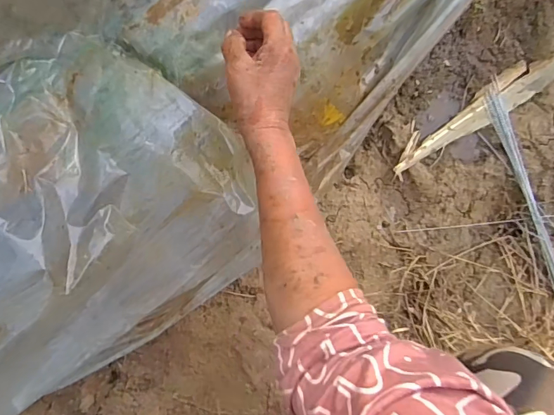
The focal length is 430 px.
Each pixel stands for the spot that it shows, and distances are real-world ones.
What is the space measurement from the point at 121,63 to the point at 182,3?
0.094 m

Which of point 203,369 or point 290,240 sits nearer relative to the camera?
point 290,240

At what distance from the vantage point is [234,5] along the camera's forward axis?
0.467 meters

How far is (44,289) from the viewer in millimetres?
432

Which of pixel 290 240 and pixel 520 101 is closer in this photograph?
pixel 290 240

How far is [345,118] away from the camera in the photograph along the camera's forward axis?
595mm

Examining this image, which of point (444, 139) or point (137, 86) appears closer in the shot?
point (137, 86)

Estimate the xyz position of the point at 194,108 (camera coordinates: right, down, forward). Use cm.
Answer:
(-9.1, -11.0, 47.3)

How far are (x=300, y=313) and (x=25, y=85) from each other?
0.383 meters

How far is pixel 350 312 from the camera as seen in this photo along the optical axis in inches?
12.89

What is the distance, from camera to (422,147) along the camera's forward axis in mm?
663

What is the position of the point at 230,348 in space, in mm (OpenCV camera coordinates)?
(-69, 209, 640)

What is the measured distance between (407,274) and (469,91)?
0.993 feet

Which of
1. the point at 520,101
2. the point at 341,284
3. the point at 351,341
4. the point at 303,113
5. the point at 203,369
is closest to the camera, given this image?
the point at 351,341

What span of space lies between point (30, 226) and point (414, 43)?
525 mm

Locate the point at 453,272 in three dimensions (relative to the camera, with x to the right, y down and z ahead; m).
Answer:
(0.269, 0.099, 0.675)

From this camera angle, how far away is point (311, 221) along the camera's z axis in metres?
0.366

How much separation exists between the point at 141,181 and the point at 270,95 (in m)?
0.185

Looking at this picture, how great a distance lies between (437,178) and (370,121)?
150mm

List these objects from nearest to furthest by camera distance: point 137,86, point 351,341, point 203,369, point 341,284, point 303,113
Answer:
1. point 351,341
2. point 341,284
3. point 137,86
4. point 303,113
5. point 203,369

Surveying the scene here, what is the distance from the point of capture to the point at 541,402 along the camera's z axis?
26.8 centimetres

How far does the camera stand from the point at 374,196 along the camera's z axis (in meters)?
0.671

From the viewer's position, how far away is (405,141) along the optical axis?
25.71 inches
